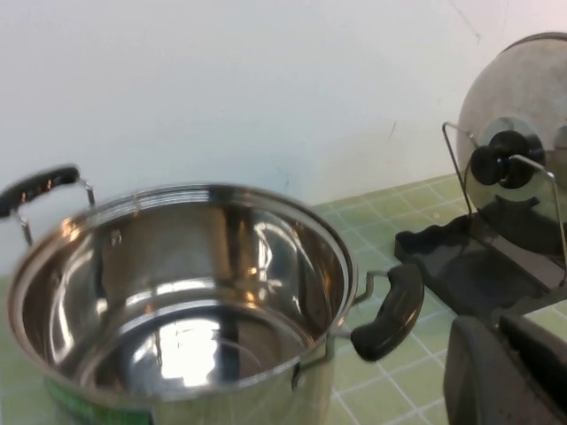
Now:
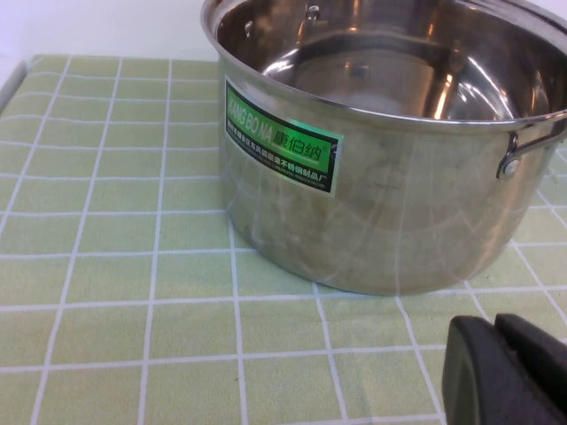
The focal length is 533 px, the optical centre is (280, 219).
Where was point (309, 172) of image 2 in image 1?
out of view
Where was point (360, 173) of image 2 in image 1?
out of view
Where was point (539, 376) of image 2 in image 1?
on the gripper
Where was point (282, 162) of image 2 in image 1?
out of view
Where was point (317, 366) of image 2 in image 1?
out of view
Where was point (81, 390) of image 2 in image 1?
out of view
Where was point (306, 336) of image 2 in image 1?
out of view
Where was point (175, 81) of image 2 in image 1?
out of view
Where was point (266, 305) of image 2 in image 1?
out of view
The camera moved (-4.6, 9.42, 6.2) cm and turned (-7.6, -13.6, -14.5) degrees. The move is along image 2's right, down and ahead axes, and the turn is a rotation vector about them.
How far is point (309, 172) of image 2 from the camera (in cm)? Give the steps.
Match in image 1: out of view, so can't triangulate
Estimated depth ≈ 28.6 cm
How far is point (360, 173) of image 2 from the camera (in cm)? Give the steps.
Match in image 1: out of view, so can't triangulate
Estimated depth ≈ 27.3 cm
